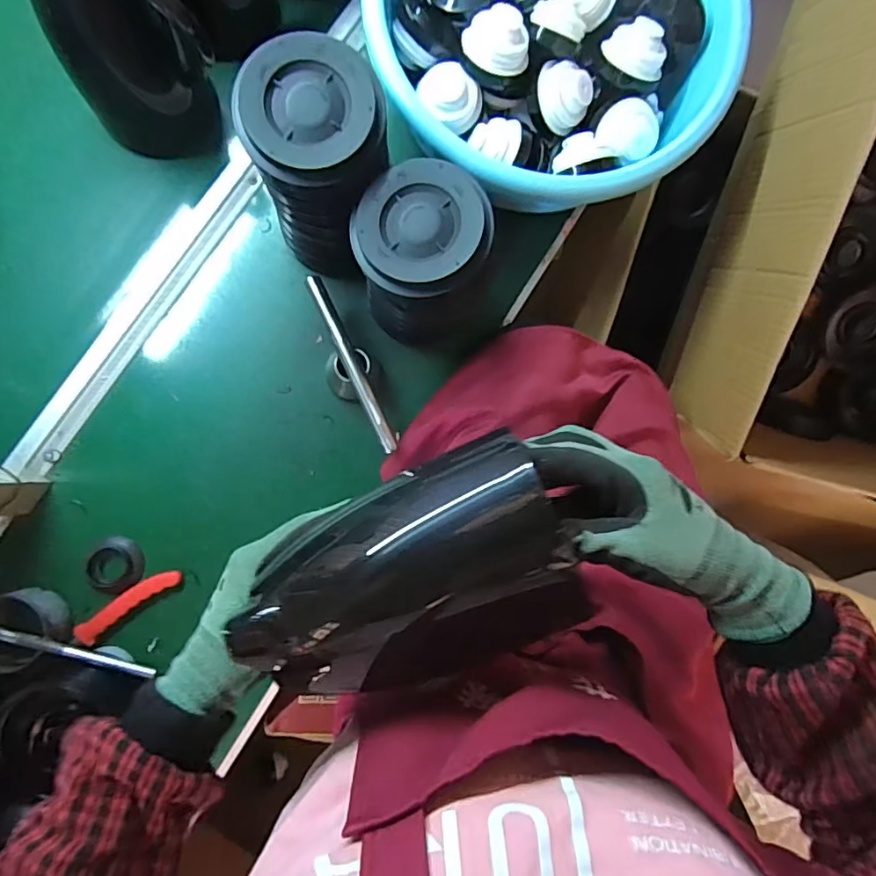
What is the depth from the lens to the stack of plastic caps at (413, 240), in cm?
54.5
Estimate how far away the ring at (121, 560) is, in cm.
57.7
